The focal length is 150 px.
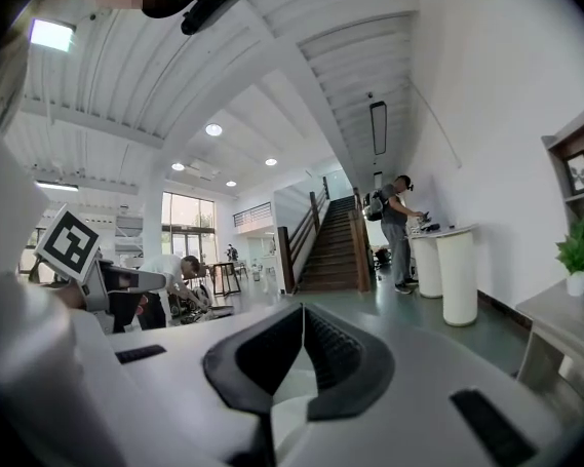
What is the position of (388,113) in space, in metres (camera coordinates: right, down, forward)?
(1.404, -1.782, 1.664)

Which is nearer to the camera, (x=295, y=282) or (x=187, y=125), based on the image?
(x=187, y=125)

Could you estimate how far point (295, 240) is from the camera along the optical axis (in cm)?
344.4

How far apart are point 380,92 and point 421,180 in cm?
149.6

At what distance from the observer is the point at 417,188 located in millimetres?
2244

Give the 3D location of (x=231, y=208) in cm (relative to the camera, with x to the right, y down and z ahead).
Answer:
(-324.2, -129.9, 793.6)

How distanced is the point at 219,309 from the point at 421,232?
2.710 m

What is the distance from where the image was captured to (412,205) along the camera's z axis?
2801mm

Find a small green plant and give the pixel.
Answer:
(582, 249)

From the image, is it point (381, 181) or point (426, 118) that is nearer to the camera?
point (426, 118)

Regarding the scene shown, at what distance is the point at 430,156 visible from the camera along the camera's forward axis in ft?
4.593

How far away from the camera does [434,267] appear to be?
49.14 inches

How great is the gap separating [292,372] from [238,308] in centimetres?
179.7

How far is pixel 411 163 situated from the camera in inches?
86.58

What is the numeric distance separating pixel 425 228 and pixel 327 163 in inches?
234.94

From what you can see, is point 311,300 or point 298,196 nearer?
point 311,300

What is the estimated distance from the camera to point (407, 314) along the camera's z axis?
1150 millimetres

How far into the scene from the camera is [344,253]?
3297 mm
